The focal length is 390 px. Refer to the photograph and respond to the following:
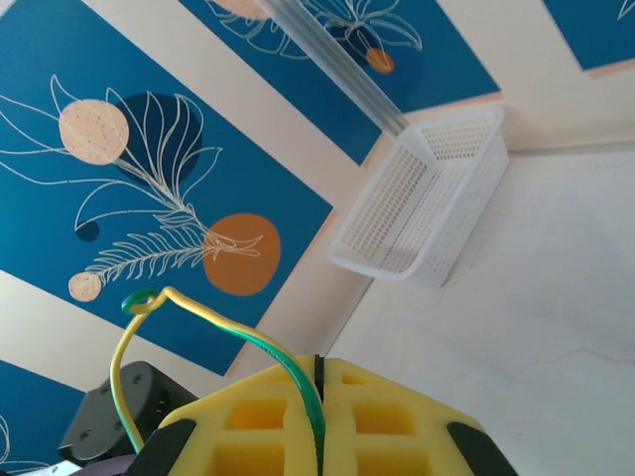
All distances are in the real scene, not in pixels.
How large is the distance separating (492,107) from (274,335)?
587 mm

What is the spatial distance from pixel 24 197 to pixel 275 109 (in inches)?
17.40

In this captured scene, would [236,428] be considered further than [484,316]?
No

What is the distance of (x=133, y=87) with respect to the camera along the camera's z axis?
63.8cm

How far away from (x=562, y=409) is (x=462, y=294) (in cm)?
21.6

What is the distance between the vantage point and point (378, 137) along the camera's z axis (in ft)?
2.83

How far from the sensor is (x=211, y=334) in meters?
0.74

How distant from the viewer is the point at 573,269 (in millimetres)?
499

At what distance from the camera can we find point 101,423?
0.21 metres

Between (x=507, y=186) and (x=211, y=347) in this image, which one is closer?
(x=507, y=186)

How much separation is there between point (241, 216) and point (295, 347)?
302 millimetres

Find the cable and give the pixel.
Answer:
[252,339]

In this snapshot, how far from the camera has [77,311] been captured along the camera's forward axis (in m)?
0.64

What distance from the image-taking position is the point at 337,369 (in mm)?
83

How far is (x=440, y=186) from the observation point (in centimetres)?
80.2

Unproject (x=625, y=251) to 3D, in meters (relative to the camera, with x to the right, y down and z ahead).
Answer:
(0.373, 0.016, 0.464)

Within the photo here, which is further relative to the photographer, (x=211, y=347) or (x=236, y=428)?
(x=211, y=347)

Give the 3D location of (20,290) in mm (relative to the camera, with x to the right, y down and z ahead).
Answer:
(-462, 82, 604)
